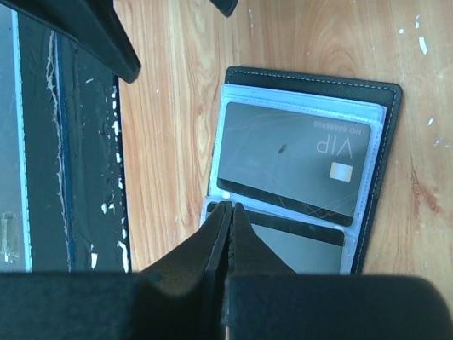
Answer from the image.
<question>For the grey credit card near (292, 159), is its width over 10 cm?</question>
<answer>no</answer>
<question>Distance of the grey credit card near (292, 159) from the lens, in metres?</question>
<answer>~0.202 m</answer>
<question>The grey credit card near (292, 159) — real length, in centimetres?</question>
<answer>~8.4 cm</answer>
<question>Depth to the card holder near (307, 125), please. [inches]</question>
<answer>~7.7 in</answer>
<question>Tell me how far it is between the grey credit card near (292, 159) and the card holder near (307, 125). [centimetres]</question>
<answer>~2.0 cm</answer>
